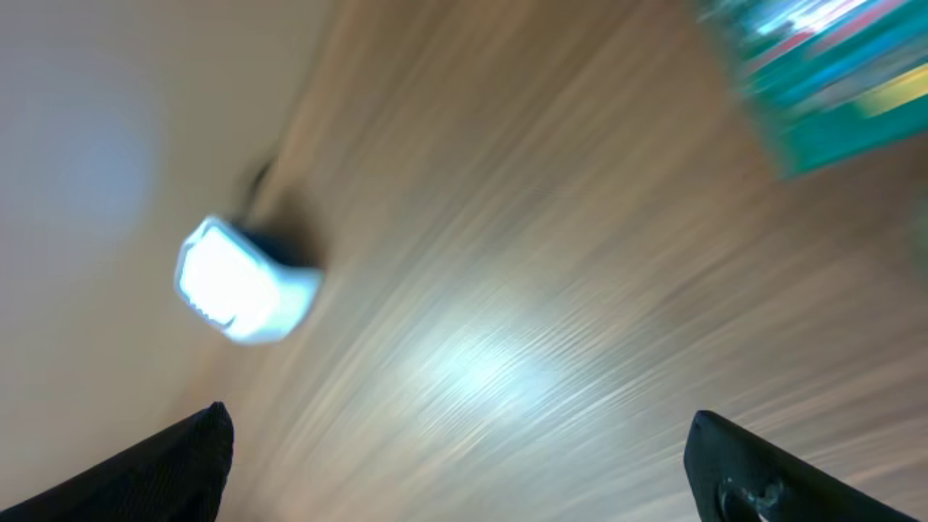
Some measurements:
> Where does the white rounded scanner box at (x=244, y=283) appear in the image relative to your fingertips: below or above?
Above
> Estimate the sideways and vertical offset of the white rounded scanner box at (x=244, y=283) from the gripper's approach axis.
Left by 225 mm, then down by 152 mm
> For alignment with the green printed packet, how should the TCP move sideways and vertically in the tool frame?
Right by 167 mm, then up by 57 mm
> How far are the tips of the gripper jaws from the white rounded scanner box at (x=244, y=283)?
Roughly 448 mm
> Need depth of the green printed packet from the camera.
Roughly 210 mm
